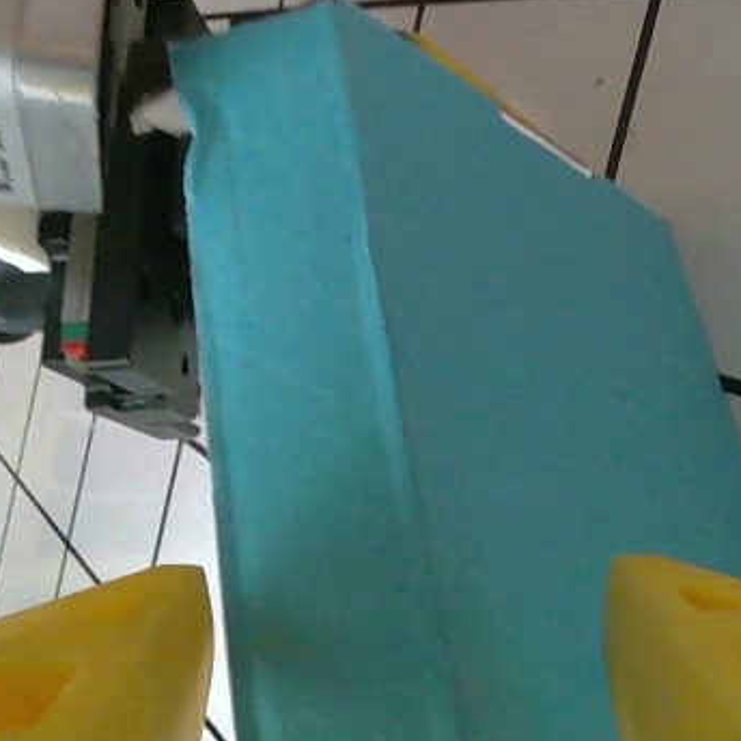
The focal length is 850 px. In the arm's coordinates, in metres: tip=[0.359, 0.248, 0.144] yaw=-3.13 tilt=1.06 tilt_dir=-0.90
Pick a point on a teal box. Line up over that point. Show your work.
Teal box: pixel (440, 520)
Spot straight below the gripper: (403, 605)
Offset right in the image: about 0.008 m
Offset up in the image: about 0.009 m
Image right, in the arm's axes = (cos(yaw), sin(yaw)) = (cos(-3.13), sin(-3.13)) = (-1.000, -0.012)
Image up, in the arm's axes = (-sin(yaw), cos(yaw)) = (0.012, -1.000)
Move = offset right * image right + offset up * image up = 0.008 * (-1.000, -0.012) + 0.009 * (0.012, -1.000) = (-0.008, -0.009) m
Target = tip + move = (0.359, 0.248) + (-0.008, -0.009) = (0.351, 0.239) m
Distance to move = sqrt((-0.008)^2 + (-0.009)^2) = 0.012 m
Already lined up (within 0.02 m)? 0.012 < 0.02, so yes
